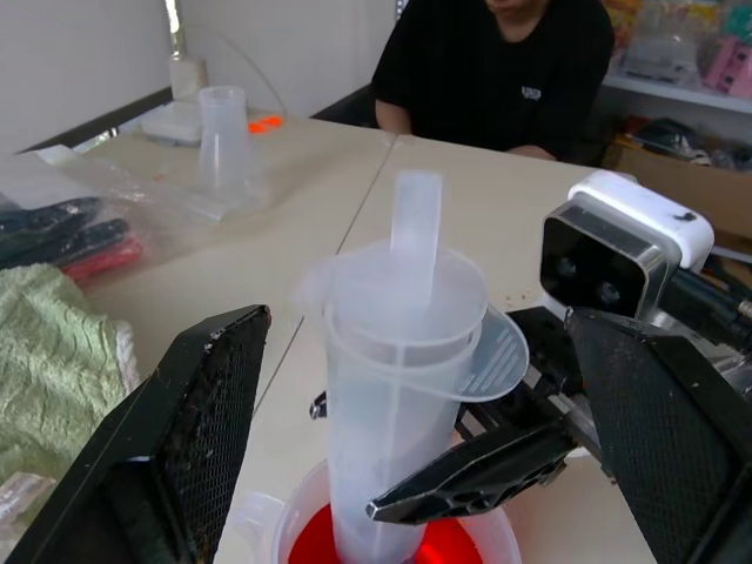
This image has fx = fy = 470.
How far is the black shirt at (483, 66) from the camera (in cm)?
98.7
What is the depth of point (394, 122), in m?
1.064
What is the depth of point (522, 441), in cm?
14.6
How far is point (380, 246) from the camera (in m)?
0.120
